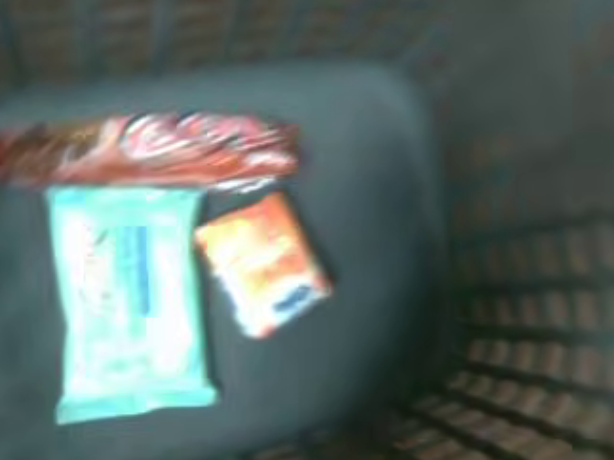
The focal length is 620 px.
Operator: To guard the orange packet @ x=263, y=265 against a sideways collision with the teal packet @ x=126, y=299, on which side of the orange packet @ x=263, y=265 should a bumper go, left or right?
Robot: left
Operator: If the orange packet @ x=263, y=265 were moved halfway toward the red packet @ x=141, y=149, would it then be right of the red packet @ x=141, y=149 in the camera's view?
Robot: yes
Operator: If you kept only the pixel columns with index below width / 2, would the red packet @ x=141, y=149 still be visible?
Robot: yes
